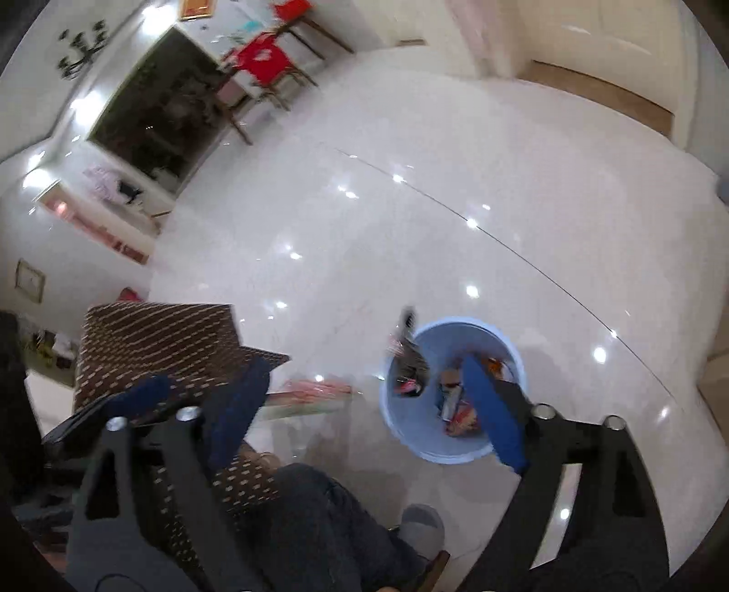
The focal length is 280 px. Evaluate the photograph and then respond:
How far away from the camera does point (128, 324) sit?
0.251 metres

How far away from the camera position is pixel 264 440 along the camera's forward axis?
0.871m

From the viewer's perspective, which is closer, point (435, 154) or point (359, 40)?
point (435, 154)

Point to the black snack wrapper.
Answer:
(410, 353)

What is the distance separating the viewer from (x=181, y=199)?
321.6 cm

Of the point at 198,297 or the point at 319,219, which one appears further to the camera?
the point at 198,297

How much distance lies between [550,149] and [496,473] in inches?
38.60

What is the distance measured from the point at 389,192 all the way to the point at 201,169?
138.01 inches

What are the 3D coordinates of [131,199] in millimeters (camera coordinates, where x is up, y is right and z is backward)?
(1204, -3392, -2897)

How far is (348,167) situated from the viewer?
124.2 cm

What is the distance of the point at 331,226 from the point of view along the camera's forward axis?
112.6 cm

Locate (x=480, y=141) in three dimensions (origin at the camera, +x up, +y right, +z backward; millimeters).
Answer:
(524, 429, -896)

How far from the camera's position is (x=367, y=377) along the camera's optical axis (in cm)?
77.7

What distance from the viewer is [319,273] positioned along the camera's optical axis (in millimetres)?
1052

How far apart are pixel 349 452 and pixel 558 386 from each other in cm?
58.2

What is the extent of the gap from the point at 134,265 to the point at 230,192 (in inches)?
71.70

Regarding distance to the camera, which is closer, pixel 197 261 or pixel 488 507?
pixel 488 507

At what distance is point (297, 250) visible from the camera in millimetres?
1184
